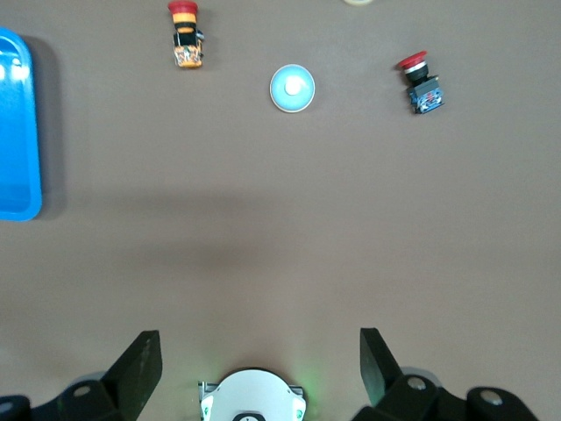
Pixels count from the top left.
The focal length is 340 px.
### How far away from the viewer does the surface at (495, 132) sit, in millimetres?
Approximately 502 mm.

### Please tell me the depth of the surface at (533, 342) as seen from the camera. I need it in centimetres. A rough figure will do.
Around 59 cm.

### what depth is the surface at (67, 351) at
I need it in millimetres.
Somewhere near 594 mm.

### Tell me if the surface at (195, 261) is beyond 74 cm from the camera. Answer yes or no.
No.

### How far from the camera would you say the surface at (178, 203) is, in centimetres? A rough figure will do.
Estimated at 53 cm.

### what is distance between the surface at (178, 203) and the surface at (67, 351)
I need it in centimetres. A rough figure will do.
Approximately 35 cm.

